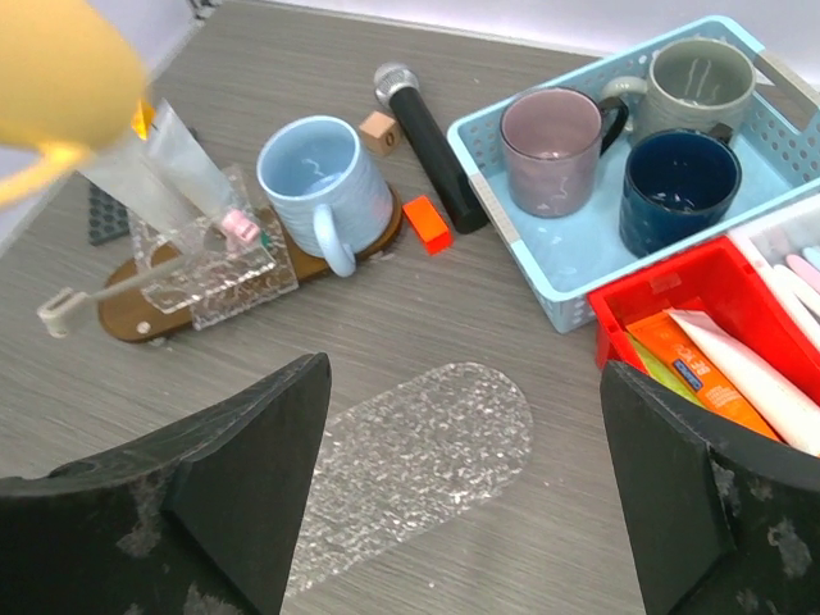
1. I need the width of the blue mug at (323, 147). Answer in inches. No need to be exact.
4 inches
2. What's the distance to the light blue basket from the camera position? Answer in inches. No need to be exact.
20 inches
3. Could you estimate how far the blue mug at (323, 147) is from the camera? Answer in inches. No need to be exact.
20 inches
